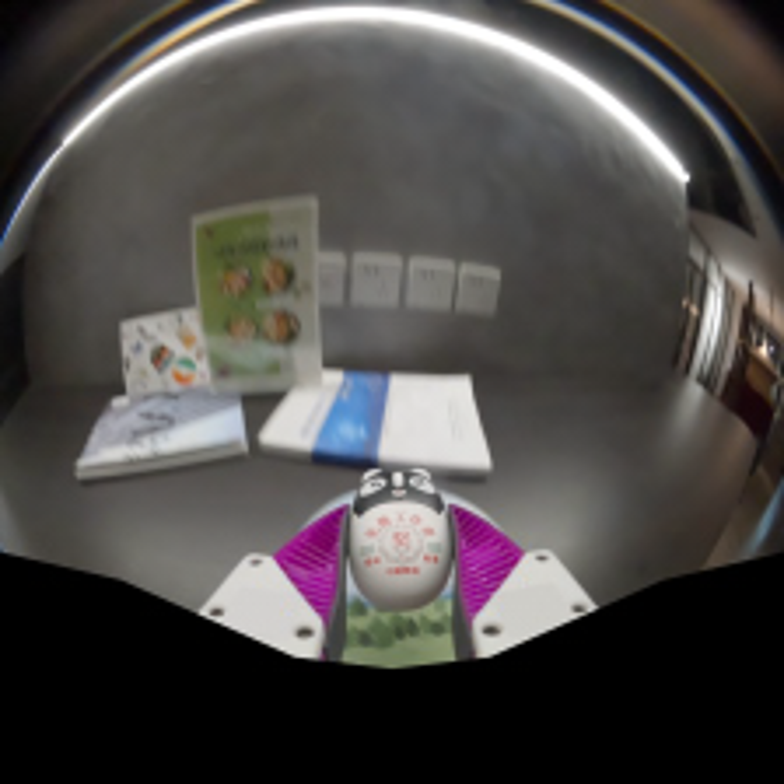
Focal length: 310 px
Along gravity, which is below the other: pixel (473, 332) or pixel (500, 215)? pixel (473, 332)
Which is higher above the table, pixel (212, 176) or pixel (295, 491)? pixel (212, 176)
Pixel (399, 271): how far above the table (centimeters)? 21.6
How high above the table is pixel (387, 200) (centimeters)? 34.8
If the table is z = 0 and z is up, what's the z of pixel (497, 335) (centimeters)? 10.1
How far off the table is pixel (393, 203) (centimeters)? 34.4
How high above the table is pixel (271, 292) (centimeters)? 18.5
